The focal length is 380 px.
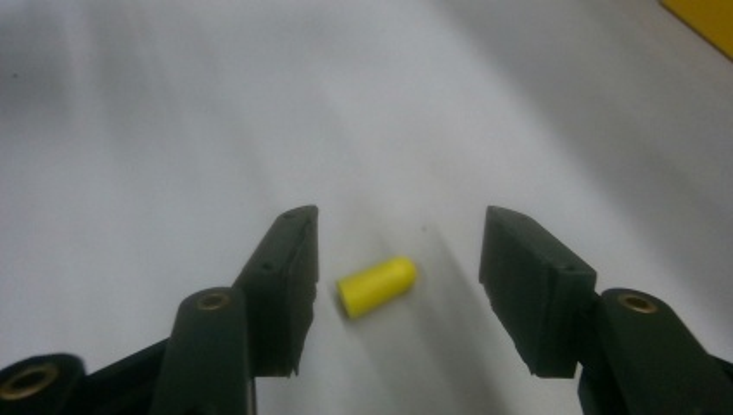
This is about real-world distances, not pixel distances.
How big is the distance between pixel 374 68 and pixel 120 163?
0.358 ft

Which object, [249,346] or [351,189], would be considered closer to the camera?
[249,346]

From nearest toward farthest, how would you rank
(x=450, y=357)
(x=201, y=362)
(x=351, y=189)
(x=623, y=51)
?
(x=201, y=362) → (x=450, y=357) → (x=351, y=189) → (x=623, y=51)

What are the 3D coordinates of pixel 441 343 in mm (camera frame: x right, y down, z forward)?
(23, 41, 113)

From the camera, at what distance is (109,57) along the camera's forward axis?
0.170 metres

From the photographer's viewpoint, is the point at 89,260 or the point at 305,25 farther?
the point at 305,25

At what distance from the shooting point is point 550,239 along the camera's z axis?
3.11 inches

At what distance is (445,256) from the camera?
0.124 metres

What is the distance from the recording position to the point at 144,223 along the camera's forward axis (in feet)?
0.442

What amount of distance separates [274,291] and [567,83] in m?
0.146

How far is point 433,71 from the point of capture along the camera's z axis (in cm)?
15.8

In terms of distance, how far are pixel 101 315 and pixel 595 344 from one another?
0.139 meters

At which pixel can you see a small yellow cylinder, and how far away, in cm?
(379, 287), 11.0 cm

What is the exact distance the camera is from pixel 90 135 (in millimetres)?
152

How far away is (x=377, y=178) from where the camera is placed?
0.138 m

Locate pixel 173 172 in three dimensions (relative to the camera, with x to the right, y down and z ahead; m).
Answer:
(-0.073, -0.013, 0.143)

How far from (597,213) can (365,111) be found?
92mm

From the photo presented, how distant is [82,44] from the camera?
175 millimetres
